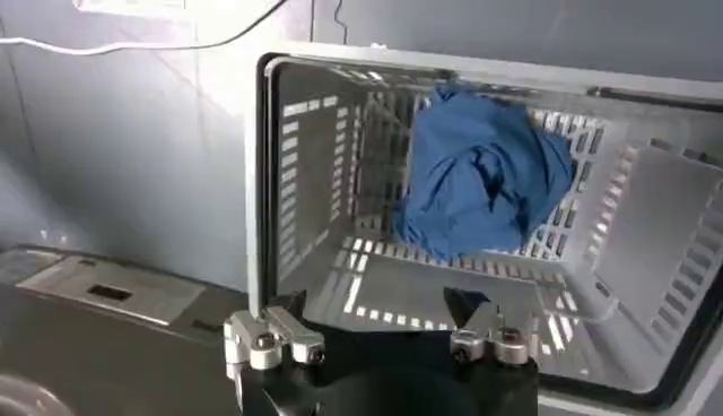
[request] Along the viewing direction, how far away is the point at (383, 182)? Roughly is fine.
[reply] 52 cm
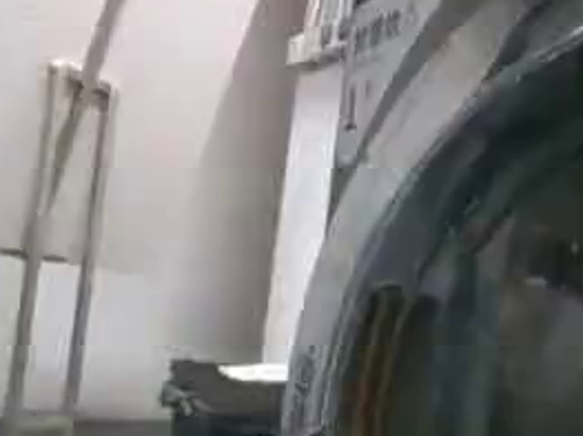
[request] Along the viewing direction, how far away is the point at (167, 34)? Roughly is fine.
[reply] 167 cm
